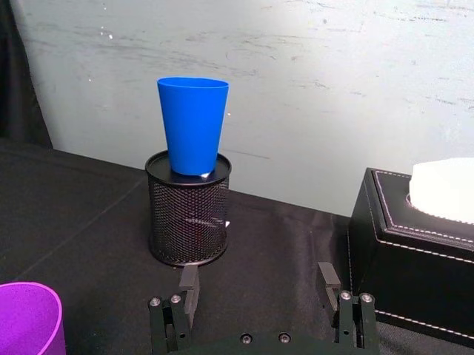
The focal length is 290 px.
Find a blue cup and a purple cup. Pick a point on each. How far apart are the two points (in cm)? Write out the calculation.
Blue cup: at (193, 101), depth: about 23.3 cm
Purple cup: at (32, 330), depth: about 17.5 cm
Difference across the image: about 17.8 cm
Depth difference = 23.3 - 17.5 = 5.8 cm
Straight-line distance = sqrt(difference across the image^2 + depth difference^2) = sqrt(17.8^2 + 5.8^2) = 18.7 cm
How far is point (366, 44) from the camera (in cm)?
53.2
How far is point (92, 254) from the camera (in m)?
0.302
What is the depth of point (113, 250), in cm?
31.1
